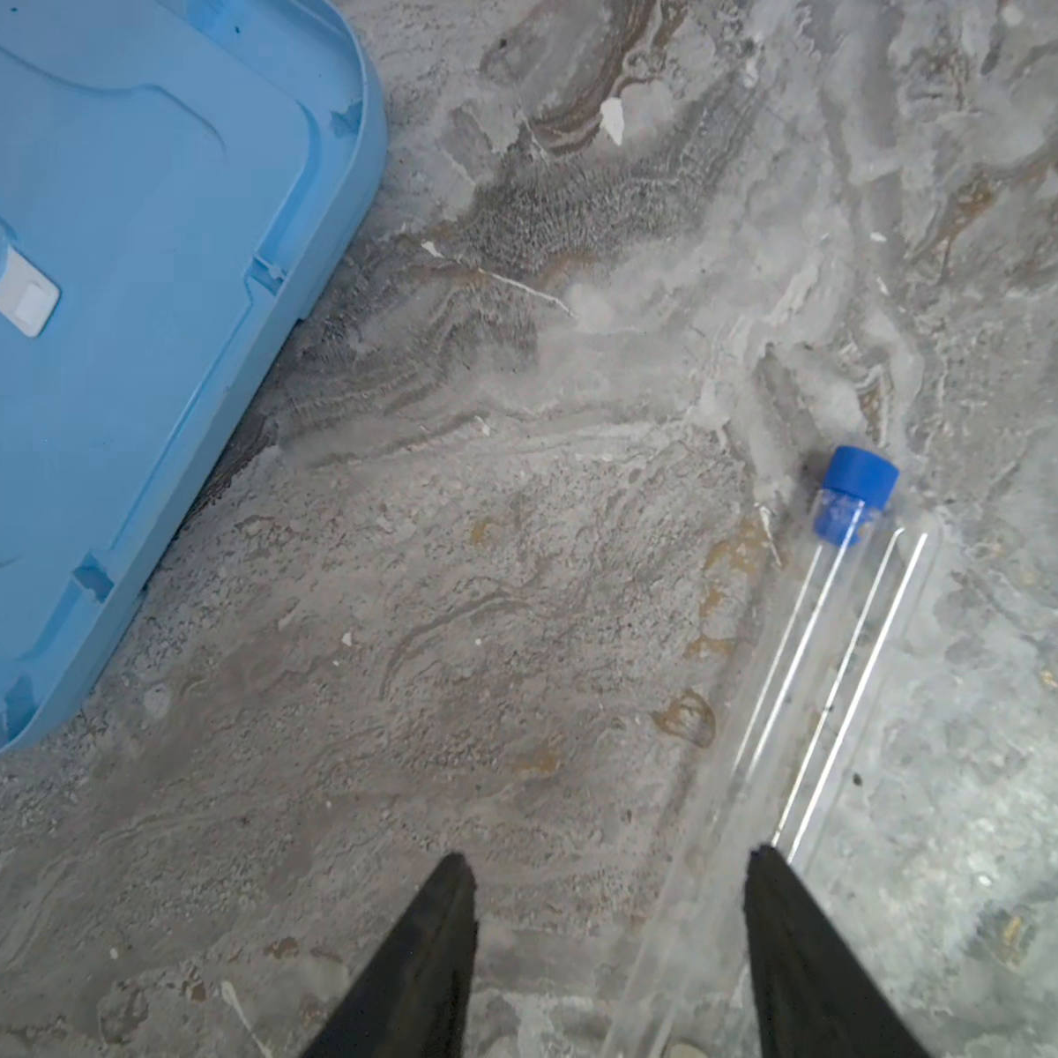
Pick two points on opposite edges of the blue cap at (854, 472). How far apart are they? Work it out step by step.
Physical size ≈ 1.6 cm
Edges: (830, 463), (893, 488)
Size in pixels = √((893 - 830)² + (488 - 463)²) = 68 px
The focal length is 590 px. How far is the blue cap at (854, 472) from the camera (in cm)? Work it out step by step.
Depth = focal length · physical size / size in pixels = 590 · 1.6 / 68 = 13.9 cm
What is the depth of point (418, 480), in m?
0.174
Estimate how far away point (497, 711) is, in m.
0.167
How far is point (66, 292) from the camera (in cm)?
19.4
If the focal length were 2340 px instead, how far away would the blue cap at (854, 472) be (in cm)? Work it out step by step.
Depth = focal length · physical size / size in pixels = 2340 · 1.6 / 68 = 55.1 cm
